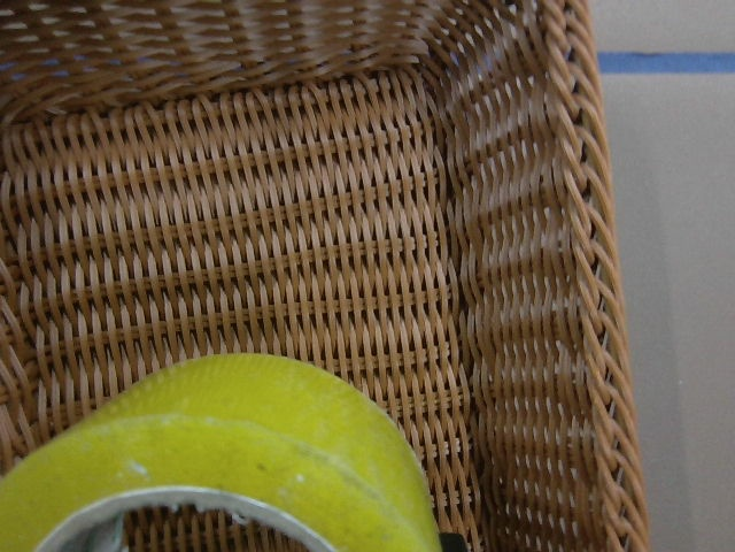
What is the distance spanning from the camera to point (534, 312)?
0.189 meters

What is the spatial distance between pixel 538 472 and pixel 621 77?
0.577 feet

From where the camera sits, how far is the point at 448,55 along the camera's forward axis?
0.208 meters

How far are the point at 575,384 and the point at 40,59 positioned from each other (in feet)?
0.695

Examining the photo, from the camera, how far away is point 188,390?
11.0 centimetres

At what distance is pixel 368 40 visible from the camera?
20.2 cm

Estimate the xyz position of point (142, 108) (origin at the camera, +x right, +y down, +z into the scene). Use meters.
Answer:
(-0.086, -0.065, 0.203)

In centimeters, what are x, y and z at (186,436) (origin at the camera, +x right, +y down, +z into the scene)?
(-3.3, 2.8, 9.7)

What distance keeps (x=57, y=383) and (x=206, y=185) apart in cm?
9.3

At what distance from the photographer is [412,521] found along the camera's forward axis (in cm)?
10.6

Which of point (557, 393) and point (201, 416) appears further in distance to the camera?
point (557, 393)

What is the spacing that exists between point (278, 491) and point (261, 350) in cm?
12.1

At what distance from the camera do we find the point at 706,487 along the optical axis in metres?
0.249

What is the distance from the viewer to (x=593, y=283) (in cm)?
16.9

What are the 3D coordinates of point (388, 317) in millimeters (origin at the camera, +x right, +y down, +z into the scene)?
(9, 16, 220)

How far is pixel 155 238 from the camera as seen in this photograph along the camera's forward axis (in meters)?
0.204

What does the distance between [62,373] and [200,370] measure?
109 mm

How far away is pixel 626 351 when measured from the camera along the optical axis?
0.562ft

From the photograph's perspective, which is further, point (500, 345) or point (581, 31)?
point (500, 345)

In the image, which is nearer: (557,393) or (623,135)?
(557,393)

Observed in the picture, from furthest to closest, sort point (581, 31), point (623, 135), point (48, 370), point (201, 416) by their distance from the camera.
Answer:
point (623, 135)
point (48, 370)
point (581, 31)
point (201, 416)

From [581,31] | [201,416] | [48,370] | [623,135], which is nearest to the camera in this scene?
[201,416]

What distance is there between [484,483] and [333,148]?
0.499ft
